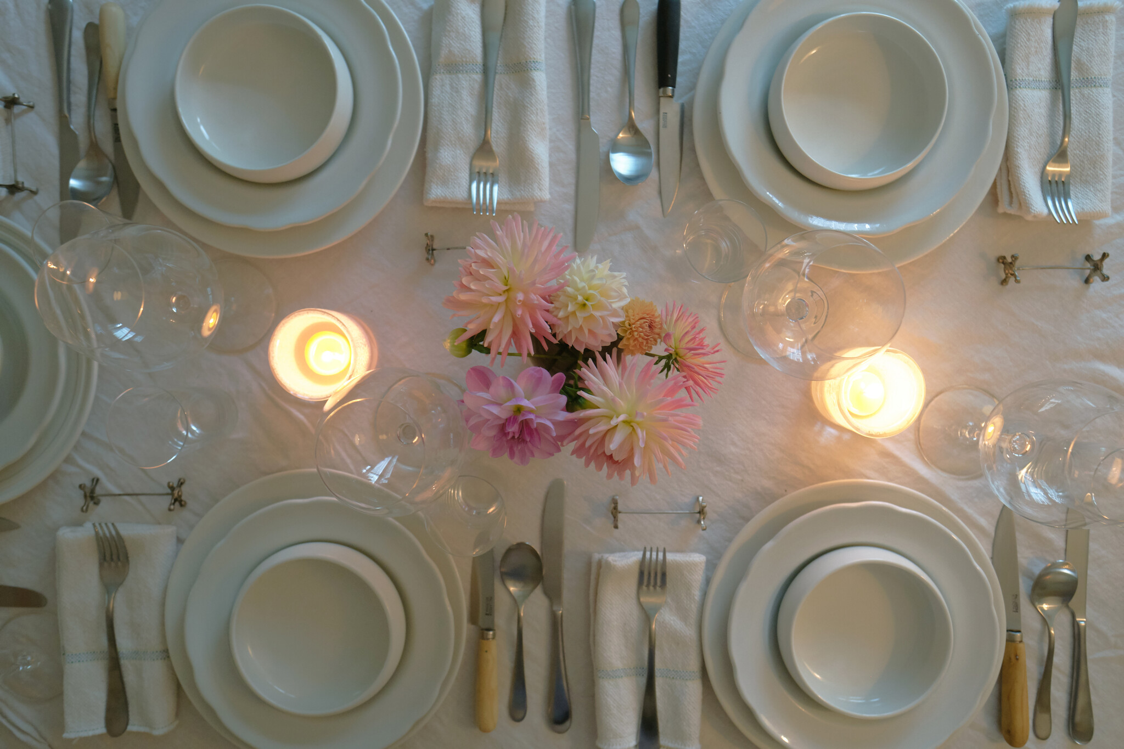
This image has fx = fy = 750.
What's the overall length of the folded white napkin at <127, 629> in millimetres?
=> 197
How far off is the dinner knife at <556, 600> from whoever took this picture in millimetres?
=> 733
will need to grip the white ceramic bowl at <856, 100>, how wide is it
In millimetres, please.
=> 163
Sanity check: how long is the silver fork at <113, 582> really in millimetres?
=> 201
